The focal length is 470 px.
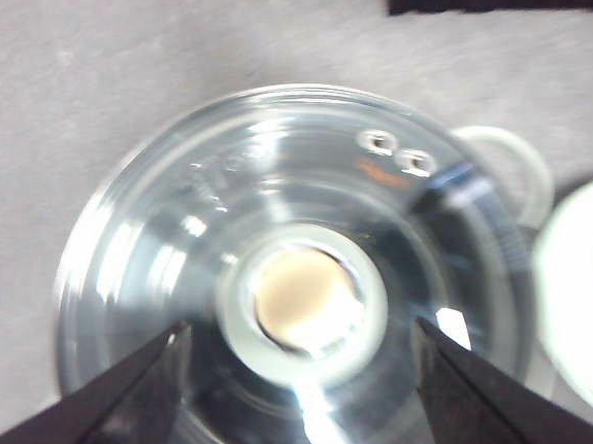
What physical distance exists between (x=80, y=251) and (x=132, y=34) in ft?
0.905

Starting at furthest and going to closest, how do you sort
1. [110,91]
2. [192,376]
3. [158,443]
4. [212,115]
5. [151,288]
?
[110,91] > [192,376] > [151,288] > [212,115] > [158,443]

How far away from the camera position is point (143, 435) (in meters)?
0.096

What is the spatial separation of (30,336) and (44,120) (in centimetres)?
18.6

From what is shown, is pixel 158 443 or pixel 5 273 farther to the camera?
pixel 5 273

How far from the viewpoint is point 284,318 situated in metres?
0.180

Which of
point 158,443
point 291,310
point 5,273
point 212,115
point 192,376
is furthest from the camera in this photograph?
point 5,273

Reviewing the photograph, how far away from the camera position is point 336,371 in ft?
0.654

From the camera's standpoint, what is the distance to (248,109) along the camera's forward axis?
255 millimetres

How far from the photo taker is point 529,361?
234 millimetres

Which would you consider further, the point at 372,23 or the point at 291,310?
the point at 372,23

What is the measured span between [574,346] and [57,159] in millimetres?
453

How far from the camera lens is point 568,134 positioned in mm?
409

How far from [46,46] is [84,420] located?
0.451 m

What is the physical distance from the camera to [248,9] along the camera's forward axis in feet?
1.455

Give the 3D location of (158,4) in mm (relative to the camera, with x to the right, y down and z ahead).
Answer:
(-130, -206, 447)

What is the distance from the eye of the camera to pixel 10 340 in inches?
14.77

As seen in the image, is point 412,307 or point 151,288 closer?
point 151,288

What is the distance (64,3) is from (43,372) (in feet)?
1.096

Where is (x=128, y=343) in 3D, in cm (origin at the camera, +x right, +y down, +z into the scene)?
(-9.4, 6.8, 26.5)

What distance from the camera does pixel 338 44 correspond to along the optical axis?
43.3 centimetres

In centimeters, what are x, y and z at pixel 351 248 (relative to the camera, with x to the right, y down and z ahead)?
(2.3, 1.1, 19.8)

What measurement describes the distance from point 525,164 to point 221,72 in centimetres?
27.5
